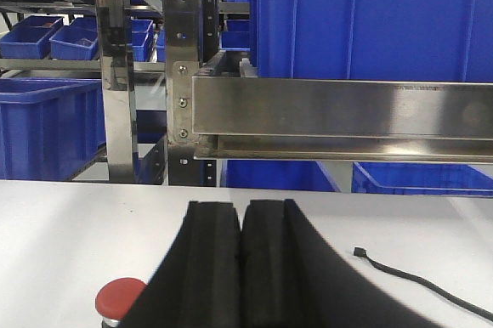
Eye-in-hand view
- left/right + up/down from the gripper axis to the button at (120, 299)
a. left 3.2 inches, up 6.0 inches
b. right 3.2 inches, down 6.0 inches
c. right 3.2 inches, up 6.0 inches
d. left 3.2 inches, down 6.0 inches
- d
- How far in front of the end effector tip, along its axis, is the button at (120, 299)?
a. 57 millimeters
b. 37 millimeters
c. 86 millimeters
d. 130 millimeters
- d
